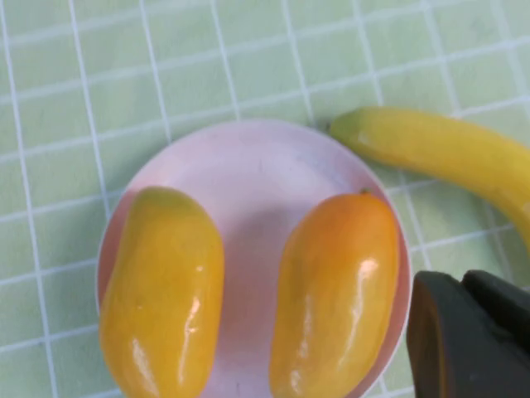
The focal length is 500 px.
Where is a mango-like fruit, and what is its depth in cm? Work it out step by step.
Location: (161, 308)
Endpoints: (107, 287), (221, 303)
Size in pixels = √((221 − 107)² + (303 − 287)²) = 115 px
Real size ≈ 6.0 cm
Depth = focal length × real size ÷ size in pixels = 500 × 6.0 ÷ 115 = 26.1 cm
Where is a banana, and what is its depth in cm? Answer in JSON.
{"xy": [460, 152], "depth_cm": 29.0}
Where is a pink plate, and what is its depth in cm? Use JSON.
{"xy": [257, 173], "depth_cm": 32.4}
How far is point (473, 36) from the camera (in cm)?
34.4
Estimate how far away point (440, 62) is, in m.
0.34
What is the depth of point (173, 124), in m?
0.33
